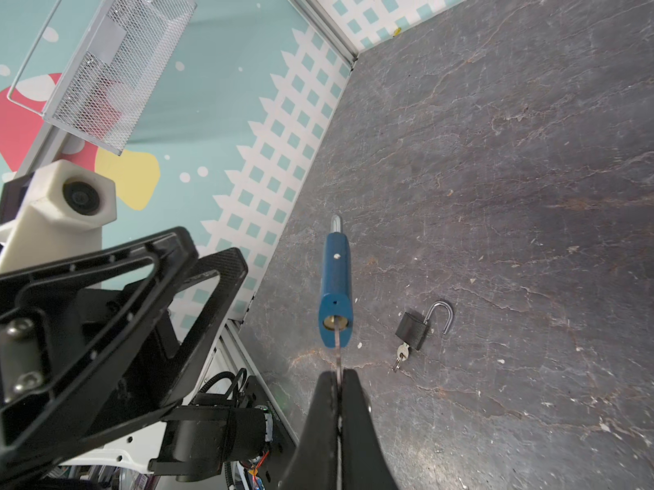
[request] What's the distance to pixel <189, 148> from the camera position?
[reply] About 23.2 inches from the camera.
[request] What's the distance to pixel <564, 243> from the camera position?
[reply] About 9.3 inches from the camera.
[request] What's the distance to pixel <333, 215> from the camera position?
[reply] About 20.5 inches from the camera.
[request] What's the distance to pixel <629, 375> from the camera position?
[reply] About 7.3 inches from the camera.
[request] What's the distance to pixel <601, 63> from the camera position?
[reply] About 10.1 inches from the camera.
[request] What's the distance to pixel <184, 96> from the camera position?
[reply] About 22.2 inches from the camera.
